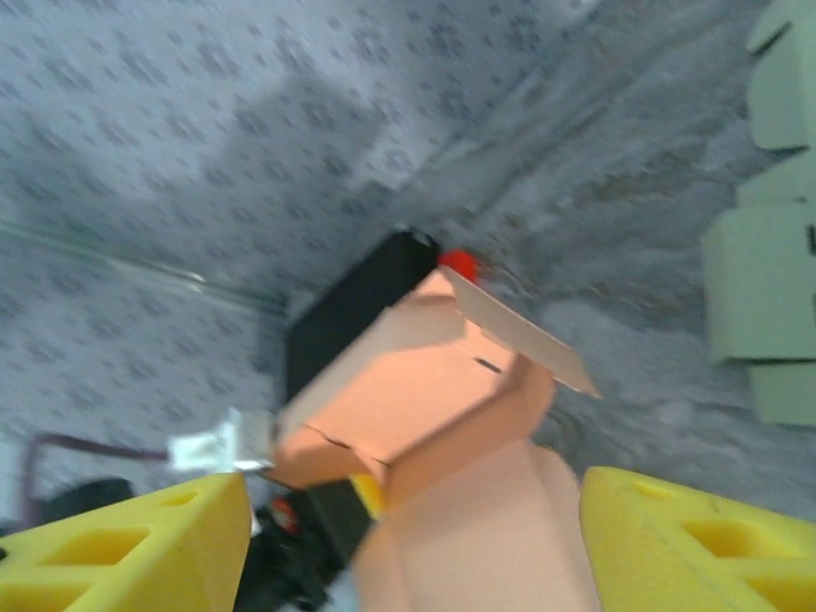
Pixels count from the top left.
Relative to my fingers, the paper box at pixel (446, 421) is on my right.
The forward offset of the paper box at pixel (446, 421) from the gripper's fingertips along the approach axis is 20.6 cm.
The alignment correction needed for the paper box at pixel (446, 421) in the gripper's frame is 2.5 cm right and 14.5 cm down.
